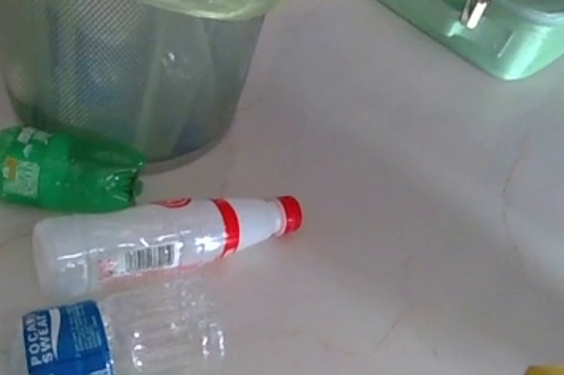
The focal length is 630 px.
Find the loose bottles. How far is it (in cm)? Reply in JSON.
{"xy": [125, 250], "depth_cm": 42.1}
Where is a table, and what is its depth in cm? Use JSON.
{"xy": [471, 266], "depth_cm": 51.3}
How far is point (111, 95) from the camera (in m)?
0.456
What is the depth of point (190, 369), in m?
0.423
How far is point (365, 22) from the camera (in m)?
0.728
